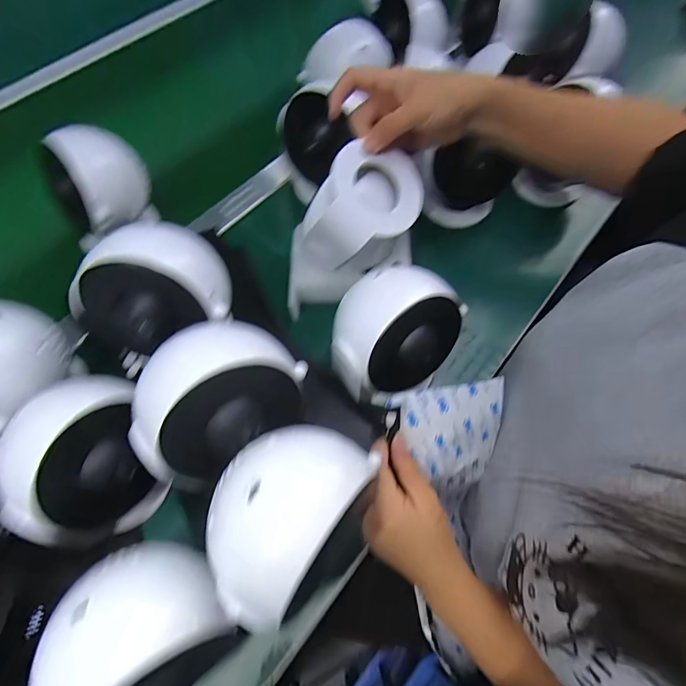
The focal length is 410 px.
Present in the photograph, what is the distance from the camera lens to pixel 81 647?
21.4cm

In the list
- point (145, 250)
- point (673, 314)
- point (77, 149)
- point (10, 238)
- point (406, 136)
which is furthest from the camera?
point (10, 238)

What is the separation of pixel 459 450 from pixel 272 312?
0.25 m

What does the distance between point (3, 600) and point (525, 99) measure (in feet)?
1.79

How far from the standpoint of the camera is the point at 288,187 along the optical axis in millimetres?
532

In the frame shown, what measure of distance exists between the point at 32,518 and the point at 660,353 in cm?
39.6

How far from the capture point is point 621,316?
0.26 meters

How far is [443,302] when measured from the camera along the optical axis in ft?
1.07

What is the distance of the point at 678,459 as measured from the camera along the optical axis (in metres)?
0.21

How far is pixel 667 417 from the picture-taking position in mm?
222

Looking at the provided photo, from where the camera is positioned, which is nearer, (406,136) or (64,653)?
(64,653)

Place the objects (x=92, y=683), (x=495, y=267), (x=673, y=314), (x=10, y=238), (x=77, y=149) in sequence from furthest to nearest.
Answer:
(x=10, y=238)
(x=495, y=267)
(x=77, y=149)
(x=673, y=314)
(x=92, y=683)

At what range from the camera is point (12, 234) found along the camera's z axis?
662mm

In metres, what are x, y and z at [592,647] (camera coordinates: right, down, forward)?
(0.140, 0.171, 0.232)

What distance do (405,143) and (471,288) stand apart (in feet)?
0.87

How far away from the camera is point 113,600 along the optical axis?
229 mm

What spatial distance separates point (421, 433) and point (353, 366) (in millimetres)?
79

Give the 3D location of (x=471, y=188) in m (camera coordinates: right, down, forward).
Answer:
(0.150, -0.180, 0.480)

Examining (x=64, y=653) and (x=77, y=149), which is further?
(x=77, y=149)

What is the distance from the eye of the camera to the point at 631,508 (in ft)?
0.72

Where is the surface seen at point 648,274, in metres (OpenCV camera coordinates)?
(0.191, -0.043, 0.258)

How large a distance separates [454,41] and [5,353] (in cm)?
80.5
